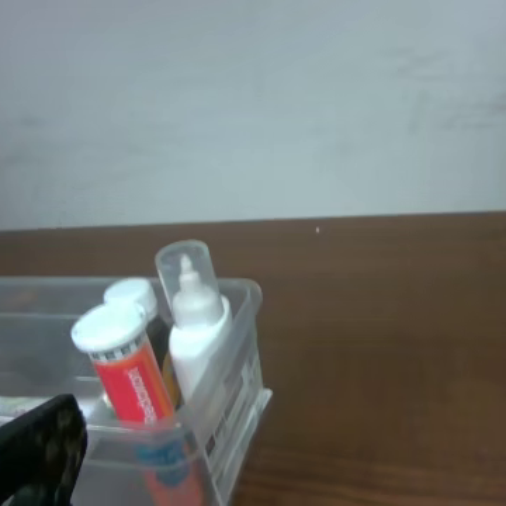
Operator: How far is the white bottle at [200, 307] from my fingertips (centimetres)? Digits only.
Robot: 18.0
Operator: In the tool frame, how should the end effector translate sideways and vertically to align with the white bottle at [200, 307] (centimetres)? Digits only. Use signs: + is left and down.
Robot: (6.1, 6.8)
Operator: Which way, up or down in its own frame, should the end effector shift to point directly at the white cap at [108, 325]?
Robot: down
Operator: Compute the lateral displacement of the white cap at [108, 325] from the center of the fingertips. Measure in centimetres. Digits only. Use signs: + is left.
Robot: 9.5
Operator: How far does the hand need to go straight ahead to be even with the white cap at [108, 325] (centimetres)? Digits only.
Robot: 11.3
